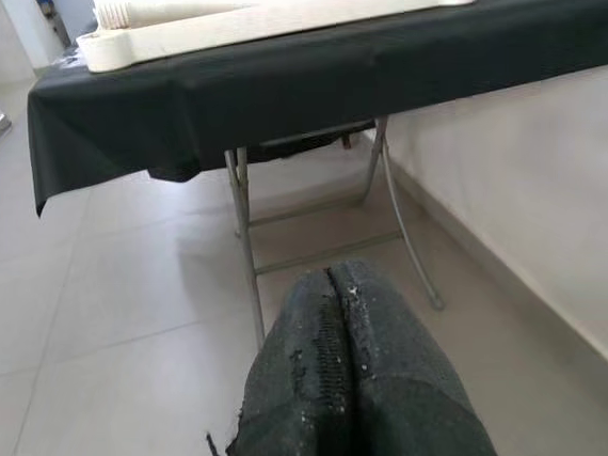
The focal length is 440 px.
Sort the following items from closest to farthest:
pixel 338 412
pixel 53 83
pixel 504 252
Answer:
pixel 338 412, pixel 53 83, pixel 504 252

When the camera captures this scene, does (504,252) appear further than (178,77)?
Yes

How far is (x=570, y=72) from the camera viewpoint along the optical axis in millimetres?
613

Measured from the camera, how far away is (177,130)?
515mm

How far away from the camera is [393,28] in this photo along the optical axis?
0.542 metres

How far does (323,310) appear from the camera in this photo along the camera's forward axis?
74mm

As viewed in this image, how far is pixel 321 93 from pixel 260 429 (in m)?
0.515

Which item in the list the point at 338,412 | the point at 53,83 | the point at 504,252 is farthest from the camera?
the point at 504,252

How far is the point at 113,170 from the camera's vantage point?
516mm

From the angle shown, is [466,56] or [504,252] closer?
[466,56]

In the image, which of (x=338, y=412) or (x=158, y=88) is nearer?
(x=338, y=412)

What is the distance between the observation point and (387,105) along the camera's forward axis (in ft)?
1.853

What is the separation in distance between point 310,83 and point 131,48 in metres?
0.215

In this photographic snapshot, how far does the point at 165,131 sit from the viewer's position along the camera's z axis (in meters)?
0.512

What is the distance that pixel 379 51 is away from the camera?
53.5 cm

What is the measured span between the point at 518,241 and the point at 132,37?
87.8 centimetres

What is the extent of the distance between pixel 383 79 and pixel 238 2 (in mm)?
205

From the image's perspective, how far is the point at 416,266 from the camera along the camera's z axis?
3.701 feet

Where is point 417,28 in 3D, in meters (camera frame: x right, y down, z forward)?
(0.142, -0.249, 0.545)

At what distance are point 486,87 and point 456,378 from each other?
613 mm

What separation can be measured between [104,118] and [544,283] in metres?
0.907

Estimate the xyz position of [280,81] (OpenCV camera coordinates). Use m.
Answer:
(-0.028, -0.173, 0.520)

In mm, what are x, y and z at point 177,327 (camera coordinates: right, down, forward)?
(-322, 254, 1108)
